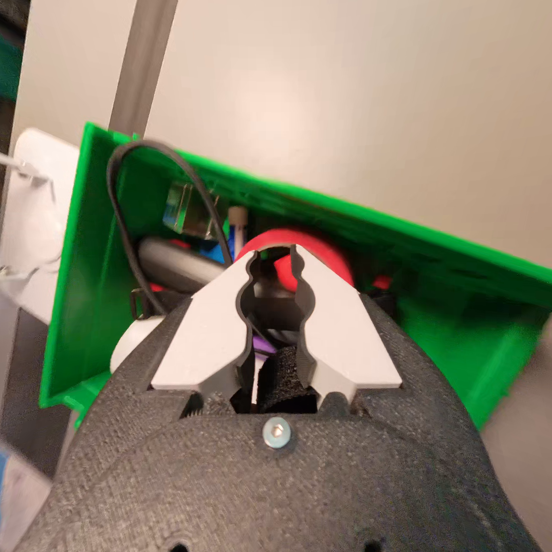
Measured from the camera, the farther of the green plastic bin at (89,268) and the spot at (266,99) is the spot at (266,99).
Straight-line distance, the green plastic bin at (89,268) to the red tape roll at (334,254): 17.8 cm.
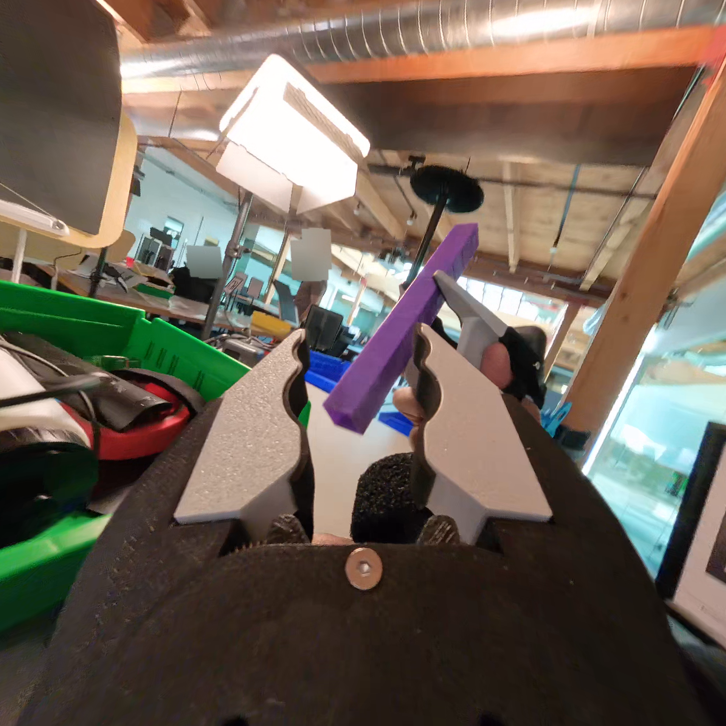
Measured from the camera, the farther of the wooden post at (636,294) and the spot at (286,30) is the spot at (286,30).
Straight-line distance, the spot at (509,379) to the wooden post at (636,294): 165.6 cm.
